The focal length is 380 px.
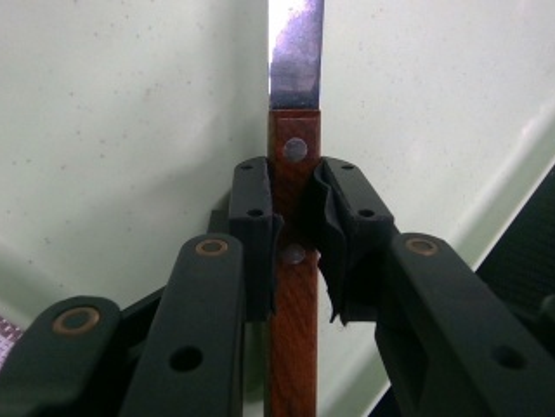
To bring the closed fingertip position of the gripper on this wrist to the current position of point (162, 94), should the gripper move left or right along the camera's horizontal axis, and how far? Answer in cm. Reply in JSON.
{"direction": "left", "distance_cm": 3.8}

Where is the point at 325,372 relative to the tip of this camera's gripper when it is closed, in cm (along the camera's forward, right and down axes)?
(3.2, 1.1, 6.1)

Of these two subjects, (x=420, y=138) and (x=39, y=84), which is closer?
(x=39, y=84)

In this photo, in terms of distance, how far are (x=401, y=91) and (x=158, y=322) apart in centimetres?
12.1

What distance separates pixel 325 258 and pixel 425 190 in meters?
0.08

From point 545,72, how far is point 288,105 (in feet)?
0.50

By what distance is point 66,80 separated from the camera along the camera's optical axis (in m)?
0.09

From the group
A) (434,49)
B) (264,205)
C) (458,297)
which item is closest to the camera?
(458,297)

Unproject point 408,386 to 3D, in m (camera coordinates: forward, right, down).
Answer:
(0.070, 0.024, 0.033)

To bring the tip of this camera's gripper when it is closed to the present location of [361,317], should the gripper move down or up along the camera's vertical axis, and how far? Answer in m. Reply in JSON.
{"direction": "down", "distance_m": 0.023}

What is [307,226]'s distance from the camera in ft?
0.33

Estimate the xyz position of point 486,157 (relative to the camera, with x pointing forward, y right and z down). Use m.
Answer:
(0.169, 0.093, -0.023)

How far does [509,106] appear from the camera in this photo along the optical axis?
0.17 m

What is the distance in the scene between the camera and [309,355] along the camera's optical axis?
10.6cm

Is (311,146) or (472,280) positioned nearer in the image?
(472,280)

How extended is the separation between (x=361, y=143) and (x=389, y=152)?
0.01 metres

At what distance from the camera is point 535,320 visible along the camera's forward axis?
0.07 metres

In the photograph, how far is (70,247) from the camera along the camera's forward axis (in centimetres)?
9.6

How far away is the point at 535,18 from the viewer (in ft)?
0.56

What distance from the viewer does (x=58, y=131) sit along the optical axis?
9.1 cm

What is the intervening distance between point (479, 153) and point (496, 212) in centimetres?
2.7

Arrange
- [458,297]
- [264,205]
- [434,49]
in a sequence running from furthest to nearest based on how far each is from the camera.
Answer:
[434,49] → [264,205] → [458,297]

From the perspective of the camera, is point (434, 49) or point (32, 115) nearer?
point (32, 115)

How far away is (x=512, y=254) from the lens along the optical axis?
0.17m

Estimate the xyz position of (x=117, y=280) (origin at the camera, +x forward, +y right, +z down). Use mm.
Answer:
(103, -45, 20)

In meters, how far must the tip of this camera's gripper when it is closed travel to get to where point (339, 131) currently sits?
0.04

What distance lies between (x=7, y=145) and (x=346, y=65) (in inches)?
3.99
